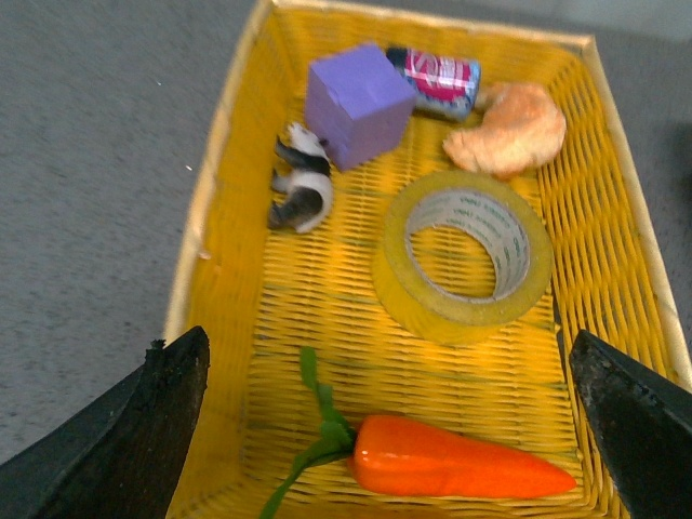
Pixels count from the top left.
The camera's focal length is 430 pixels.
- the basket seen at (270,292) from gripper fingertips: 19.9 cm
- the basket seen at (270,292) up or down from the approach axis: down
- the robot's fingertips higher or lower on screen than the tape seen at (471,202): lower
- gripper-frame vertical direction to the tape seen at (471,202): down
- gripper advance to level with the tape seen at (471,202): 19.9 cm
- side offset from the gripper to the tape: right by 7.7 cm
